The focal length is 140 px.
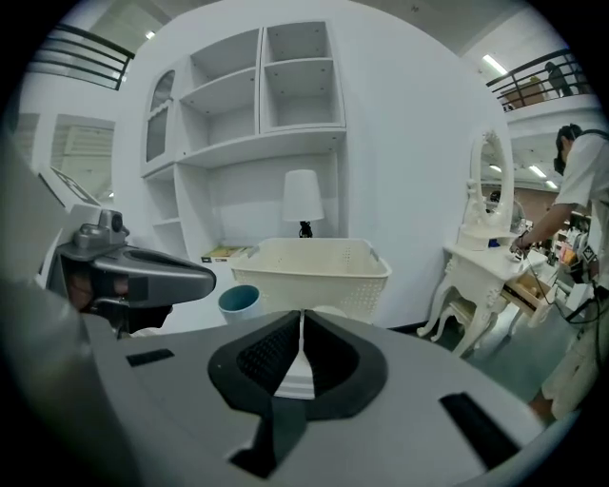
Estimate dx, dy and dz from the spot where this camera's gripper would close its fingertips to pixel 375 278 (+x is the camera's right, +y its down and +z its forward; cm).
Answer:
(14.1, 1.6, 14.6)

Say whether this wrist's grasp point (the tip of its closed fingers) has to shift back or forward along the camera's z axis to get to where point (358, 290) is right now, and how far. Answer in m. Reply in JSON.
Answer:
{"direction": "forward", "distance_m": 0.161}

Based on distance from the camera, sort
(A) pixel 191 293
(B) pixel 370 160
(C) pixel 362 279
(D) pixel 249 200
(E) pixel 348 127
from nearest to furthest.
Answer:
(A) pixel 191 293 < (C) pixel 362 279 < (E) pixel 348 127 < (B) pixel 370 160 < (D) pixel 249 200

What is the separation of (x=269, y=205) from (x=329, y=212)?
1.031ft

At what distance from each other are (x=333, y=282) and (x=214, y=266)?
1.947 feet

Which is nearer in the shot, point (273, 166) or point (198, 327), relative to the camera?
point (198, 327)

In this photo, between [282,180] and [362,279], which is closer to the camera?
[362,279]

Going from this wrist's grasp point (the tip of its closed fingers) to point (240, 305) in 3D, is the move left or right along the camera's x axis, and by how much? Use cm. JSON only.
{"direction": "left", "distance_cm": 12.8}

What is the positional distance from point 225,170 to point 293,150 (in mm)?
400

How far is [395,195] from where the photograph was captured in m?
0.66

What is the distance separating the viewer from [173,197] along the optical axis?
677 mm

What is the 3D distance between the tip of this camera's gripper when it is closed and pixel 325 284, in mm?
179

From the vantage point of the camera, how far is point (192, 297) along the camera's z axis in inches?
4.18

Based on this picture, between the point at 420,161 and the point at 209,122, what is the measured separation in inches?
47.38

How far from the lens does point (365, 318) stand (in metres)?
0.29

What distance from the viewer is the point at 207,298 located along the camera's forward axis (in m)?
0.40

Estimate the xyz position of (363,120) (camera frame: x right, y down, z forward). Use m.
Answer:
(0.293, -0.611, 0.565)

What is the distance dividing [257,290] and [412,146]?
0.95 meters

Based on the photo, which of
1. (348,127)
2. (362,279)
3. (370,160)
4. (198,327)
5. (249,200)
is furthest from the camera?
(249,200)

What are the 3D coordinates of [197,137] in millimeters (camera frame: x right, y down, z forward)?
(-557, -544, 545)

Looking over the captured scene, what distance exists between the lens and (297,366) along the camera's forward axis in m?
0.22

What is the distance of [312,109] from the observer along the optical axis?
1.843 feet

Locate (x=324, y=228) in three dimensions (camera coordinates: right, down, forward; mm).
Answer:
(106, -68, 742)

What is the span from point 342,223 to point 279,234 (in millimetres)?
340

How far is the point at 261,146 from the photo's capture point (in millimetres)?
490

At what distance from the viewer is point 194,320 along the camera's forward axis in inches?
12.20

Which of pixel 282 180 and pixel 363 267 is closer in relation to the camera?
pixel 363 267
